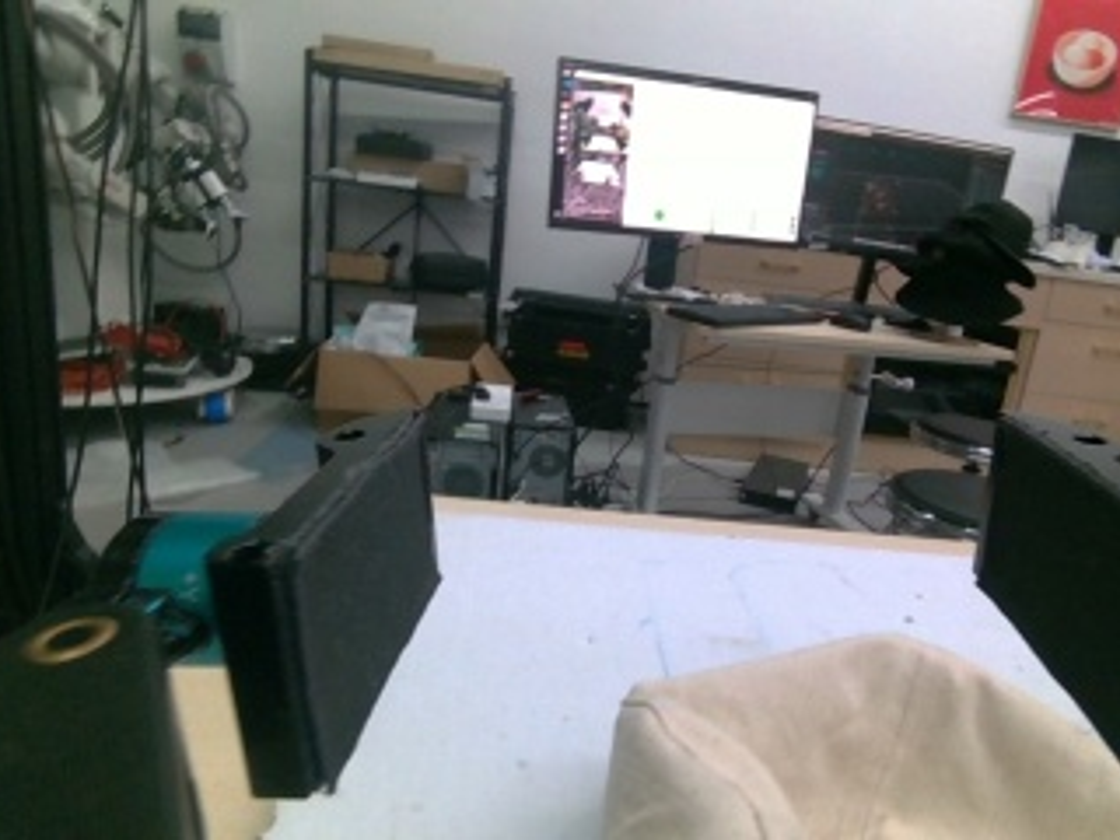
Ignore everything else; how wide is the lit monitor?
a) 367mm
b) 256mm
Answer:
a) 367mm
Distance, the lit monitor seen at column 684, row 148 to the beige cloth hat seen at column 869, row 743?
a) 1740mm
b) 7038mm
c) 2772mm
d) 4417mm
Answer:
a) 1740mm
Quick one: the beige cloth hat or the lit monitor, which is farther out from the camera?
a) the beige cloth hat
b) the lit monitor
Answer:
b) the lit monitor
How long is the lit monitor from one end to the other?
a) 1296mm
b) 642mm
Answer:
b) 642mm
